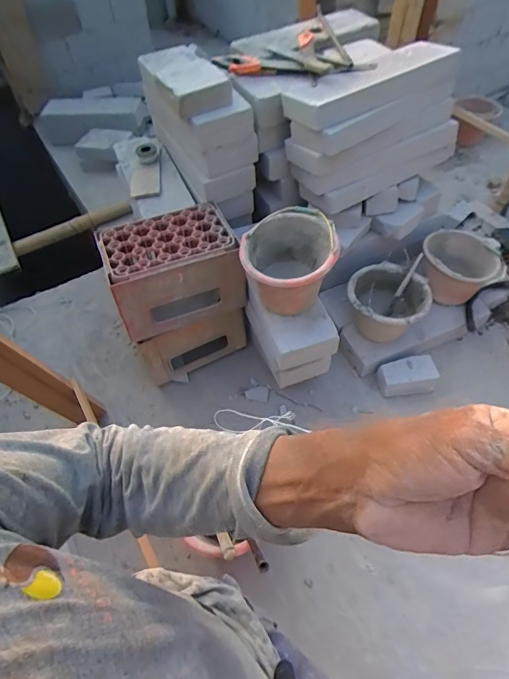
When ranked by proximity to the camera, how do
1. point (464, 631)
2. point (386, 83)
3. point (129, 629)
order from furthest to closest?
point (386, 83), point (464, 631), point (129, 629)

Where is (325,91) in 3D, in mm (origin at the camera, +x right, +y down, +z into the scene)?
(235, -820, 1413)

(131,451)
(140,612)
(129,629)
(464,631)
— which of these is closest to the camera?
(129,629)

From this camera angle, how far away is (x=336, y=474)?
242 mm

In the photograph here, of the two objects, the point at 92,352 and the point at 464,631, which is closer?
the point at 464,631

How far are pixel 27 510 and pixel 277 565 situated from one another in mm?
1234

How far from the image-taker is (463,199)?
7.952 ft

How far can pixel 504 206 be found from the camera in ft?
7.879

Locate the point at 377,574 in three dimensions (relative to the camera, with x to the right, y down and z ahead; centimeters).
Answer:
(39.0, 74.5, 135.6)

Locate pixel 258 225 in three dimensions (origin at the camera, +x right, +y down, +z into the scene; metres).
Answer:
(0.013, -0.366, 1.377)

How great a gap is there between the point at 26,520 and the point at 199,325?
1.335 meters

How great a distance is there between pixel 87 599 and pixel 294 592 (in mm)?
1249

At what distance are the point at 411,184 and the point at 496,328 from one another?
0.754 m

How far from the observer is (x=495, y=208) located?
8.001ft

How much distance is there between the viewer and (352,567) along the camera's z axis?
1.367 meters

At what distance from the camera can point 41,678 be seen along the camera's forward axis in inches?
7.50

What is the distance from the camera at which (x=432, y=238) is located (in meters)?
1.827

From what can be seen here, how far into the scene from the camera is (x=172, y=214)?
1.519 metres

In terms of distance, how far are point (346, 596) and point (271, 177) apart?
149.7cm

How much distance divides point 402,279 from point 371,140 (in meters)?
0.526

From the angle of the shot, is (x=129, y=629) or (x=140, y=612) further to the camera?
(x=140, y=612)

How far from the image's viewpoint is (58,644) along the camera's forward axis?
0.681ft

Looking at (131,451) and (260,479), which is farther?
(131,451)
